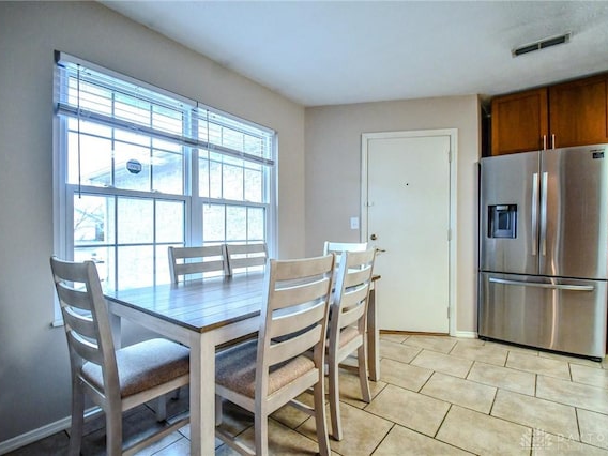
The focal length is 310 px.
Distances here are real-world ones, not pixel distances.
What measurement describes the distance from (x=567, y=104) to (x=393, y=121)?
57.1 inches

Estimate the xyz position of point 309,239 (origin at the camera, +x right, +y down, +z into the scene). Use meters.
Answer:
(0.06, 0.12, 3.40)

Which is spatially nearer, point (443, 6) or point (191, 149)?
point (443, 6)

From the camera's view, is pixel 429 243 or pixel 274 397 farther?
pixel 429 243

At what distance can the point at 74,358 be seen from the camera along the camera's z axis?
4.35 feet

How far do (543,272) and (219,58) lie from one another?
3.21 meters

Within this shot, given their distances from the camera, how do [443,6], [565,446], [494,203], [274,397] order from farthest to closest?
[494,203], [443,6], [565,446], [274,397]

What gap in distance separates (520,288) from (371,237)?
1372 mm

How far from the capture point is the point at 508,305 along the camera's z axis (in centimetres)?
284

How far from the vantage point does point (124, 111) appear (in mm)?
1871

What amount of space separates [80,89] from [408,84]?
8.26 ft

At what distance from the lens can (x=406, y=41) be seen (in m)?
2.16

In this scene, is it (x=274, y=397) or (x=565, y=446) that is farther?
(x=565, y=446)

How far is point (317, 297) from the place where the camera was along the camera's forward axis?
1.31m

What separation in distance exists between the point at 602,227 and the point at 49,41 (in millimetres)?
3910

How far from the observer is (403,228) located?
3161 mm

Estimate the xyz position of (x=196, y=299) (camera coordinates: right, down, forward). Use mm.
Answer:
(-510, 337, 1439)

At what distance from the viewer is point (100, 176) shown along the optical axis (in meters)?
1.80

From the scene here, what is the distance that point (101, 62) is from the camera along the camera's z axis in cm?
176

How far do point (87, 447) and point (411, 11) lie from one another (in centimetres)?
294

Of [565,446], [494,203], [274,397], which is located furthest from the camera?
[494,203]

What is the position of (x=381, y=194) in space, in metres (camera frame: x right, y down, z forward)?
(0.80, -0.35, 3.21)

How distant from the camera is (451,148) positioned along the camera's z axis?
3.05 meters
